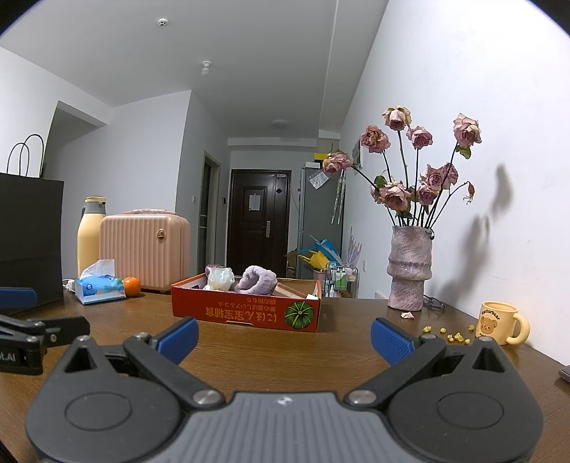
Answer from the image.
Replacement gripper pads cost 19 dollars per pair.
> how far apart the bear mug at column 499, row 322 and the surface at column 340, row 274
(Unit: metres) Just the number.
1.72
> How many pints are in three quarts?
There are six pints in three quarts.
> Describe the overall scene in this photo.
A gripper's dark, blue-edged fingers reach over a brown wooden table in a white-walled room. On the table are a cardboard box, a pink ribbed case, a vase of dusky pink flowers and various small items. A dark door is visible in the background.
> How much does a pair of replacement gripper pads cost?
A pair of replacement gripper pads costs 19 dollars.
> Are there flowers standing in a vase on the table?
Yes, there are.
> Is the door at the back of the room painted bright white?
No, the door is a dark brown colour.
